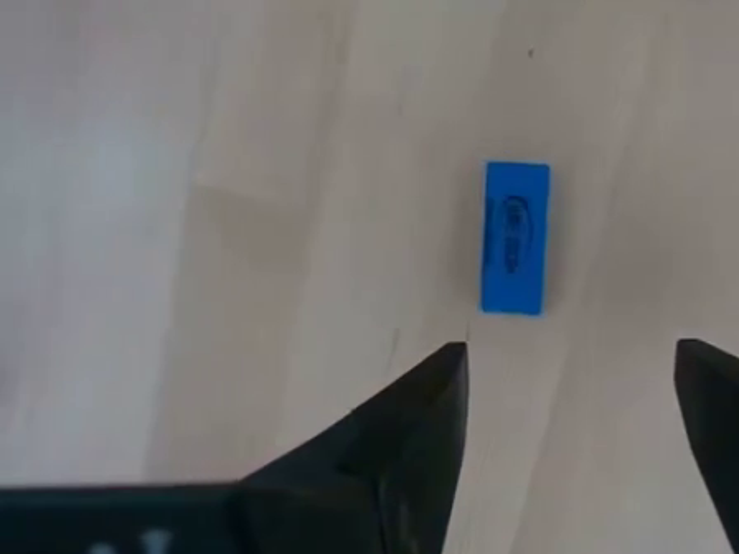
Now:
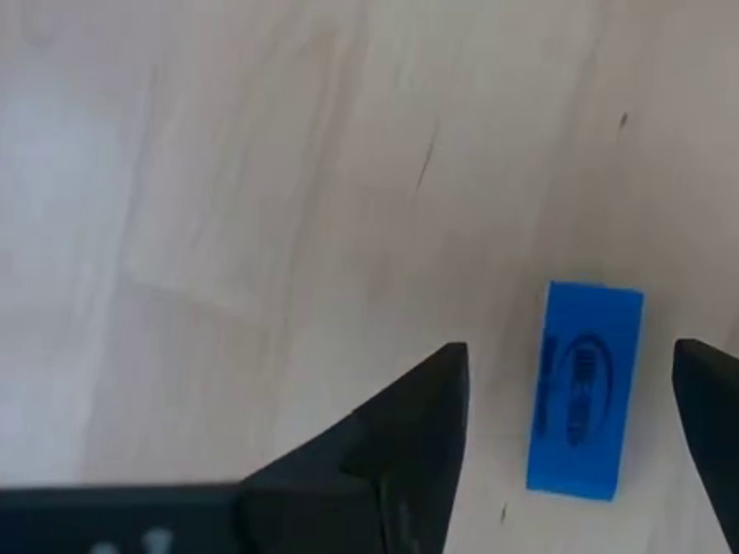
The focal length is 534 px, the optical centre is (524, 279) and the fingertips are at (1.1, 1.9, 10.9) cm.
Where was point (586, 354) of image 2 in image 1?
[514, 208]
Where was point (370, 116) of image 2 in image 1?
[363, 55]
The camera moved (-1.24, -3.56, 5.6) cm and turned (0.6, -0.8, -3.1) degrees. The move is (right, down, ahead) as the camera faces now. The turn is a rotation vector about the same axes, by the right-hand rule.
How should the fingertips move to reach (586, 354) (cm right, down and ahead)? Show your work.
Match in image 1: (514, 208)
Lens distortion: small
Corrected for the turn = (514, 208) rotated by (-0.6, 0.8, 3.1) degrees = (525, 213)
Parallax in y = 213 - 354 = -141 px
Pixels from centre = 213 - 279 = -66 px
Depth = (focal length * move down - pixels from centre * move ahead) / parallax = (534 * (-3.56) - (-66) * 5.6) / (-141) = (-1901.04 - (-369.6)) / (-141) = -1531.44 / (-141) = 10.9 cm
Right of the camera = (x - centre x) * depth / focal length = (586 - 524) * 10.9 / 534 = 1.3 cm
Down from the camera = (y - centre y) * depth / focal length = (354 - 279) * 10.9 / 534 = 1.5 cm
Offset = (right, down, depth) - fingertips = (1.3, 1.5, 10.9) - (1.1, 1.9, 10.9) = (0.2, -0.4, 0.0) cm
Between the fingers? yes
